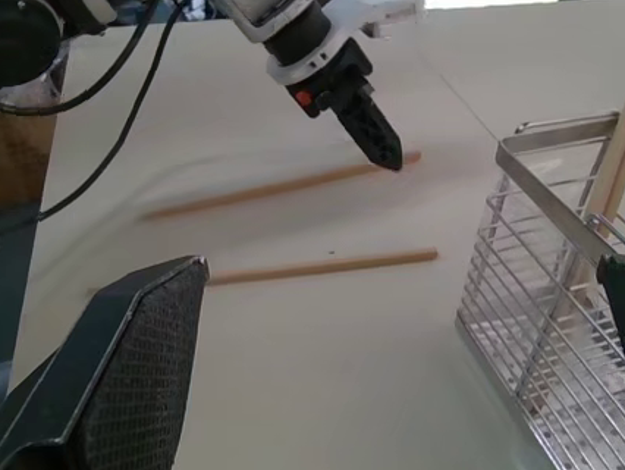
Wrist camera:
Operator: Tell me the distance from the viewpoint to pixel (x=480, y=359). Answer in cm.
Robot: 33.8 cm.
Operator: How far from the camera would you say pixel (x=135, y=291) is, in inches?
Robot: 3.0 in.
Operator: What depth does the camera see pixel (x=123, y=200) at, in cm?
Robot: 44.0 cm.
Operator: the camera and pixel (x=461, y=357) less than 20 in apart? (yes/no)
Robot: Yes.
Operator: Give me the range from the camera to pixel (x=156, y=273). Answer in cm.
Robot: 8.7 cm.
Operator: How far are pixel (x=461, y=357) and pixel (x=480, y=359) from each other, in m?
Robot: 0.011 m.
